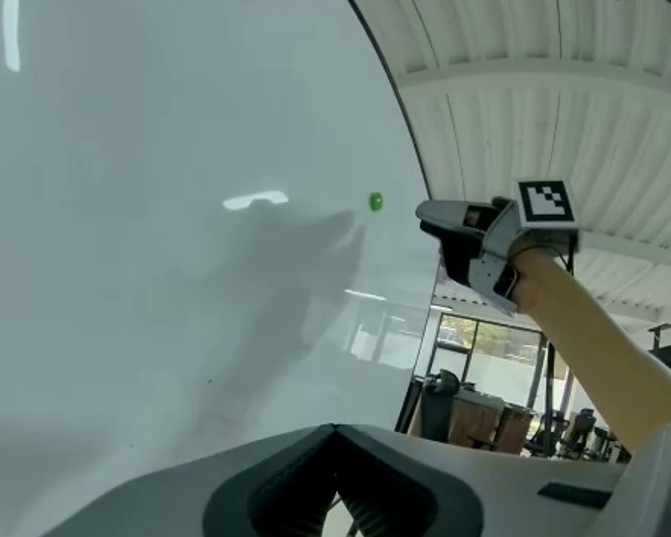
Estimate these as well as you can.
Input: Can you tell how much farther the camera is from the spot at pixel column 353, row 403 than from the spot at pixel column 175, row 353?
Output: Around 25.5 cm
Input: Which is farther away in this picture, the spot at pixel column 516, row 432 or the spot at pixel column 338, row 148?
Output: The spot at pixel column 516, row 432
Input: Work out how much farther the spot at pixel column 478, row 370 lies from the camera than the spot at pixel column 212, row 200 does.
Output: Around 396.2 cm
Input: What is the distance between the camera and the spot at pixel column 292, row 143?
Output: Around 22.2 cm
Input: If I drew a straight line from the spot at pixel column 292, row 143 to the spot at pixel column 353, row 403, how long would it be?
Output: Around 43.0 cm
